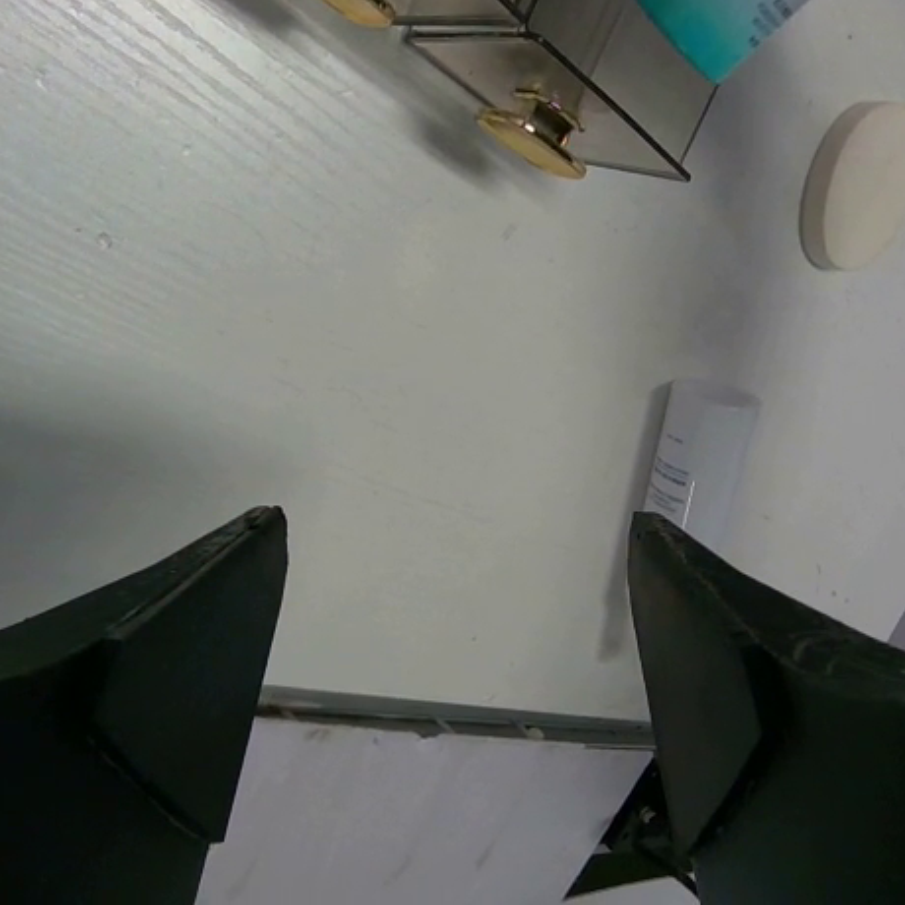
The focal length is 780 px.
**Question:** To back off from the white tube, should the gripper slide right or left? Answer in JSON.
**Answer:** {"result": "left"}

**Question:** Gripper fingertips to the round cream puff, straight line: more than 300 millimetres? Answer in JSON.
**Answer:** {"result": true}

**Question:** If we drive the gripper forward 70 millimetres, do the fingertips stop short of the point where they'd be even with the white tube? Answer in JSON.
**Answer:** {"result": true}

